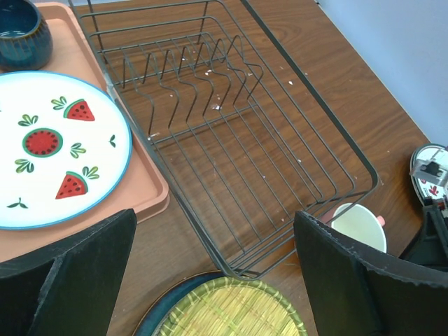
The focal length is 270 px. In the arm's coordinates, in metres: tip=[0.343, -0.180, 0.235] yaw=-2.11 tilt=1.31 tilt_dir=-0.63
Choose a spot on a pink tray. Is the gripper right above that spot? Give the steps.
Pink tray: at (150, 190)
Spot straight below the gripper: (166, 264)
Offset right in the image ≈ -0.031 m
Offset up in the image ≈ 0.090 m
Image right, in the arm's axes = (cos(yaw), sin(yaw)) = (cos(-2.11), sin(-2.11)) = (-0.513, -0.858)
Image up, in the arm's axes = (-sin(yaw), cos(yaw)) = (0.858, -0.513)
Move = offset right × image right + offset up × image up = -0.031 × (-0.513, -0.858) + 0.090 × (0.858, -0.513) = (0.093, -0.020) m
Goal = tip + move = (0.343, -0.180) + (0.093, -0.020) = (0.436, -0.200) m
Distance to move = √(0.093² + (-0.020)²) = 0.095 m
Lined up (within 0.02 m)? 0.095 ≥ 0.02, so no
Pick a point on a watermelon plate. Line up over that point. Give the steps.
Watermelon plate: at (49, 150)
Spot straight below the gripper: (166, 264)
Offset right in the image ≈ -0.154 m
Offset up in the image ≈ 0.122 m
Image right, in the arm's axes = (cos(yaw), sin(yaw)) = (cos(-2.11), sin(-2.11)) = (-0.513, -0.858)
Image up, in the arm's axes = (-sin(yaw), cos(yaw)) = (0.858, -0.513)
Move = offset right × image right + offset up × image up = -0.154 × (-0.513, -0.858) + 0.122 × (0.858, -0.513) = (0.184, 0.070) m
Goal = tip + move = (0.343, -0.180) + (0.184, 0.070) = (0.527, -0.110) m
Distance to move = √(0.184² + 0.070²) = 0.197 m
Lined up before moving (within 0.02 m)? 0.197 ≥ 0.02, so no
